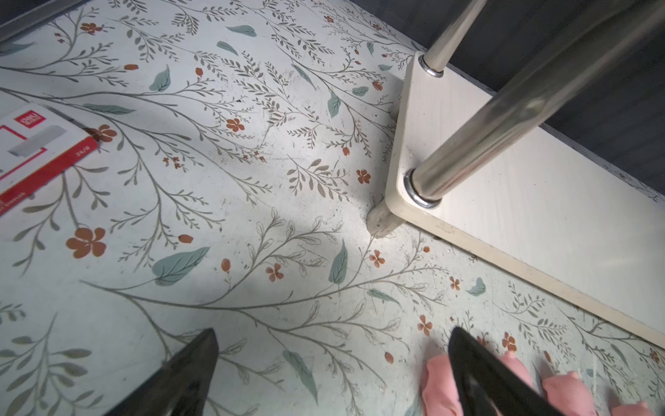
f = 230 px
How far is the pink pig located at x=569, y=395 from where the fingertips are? No need to be exact. Spell it out. -> Twenty-three centimetres
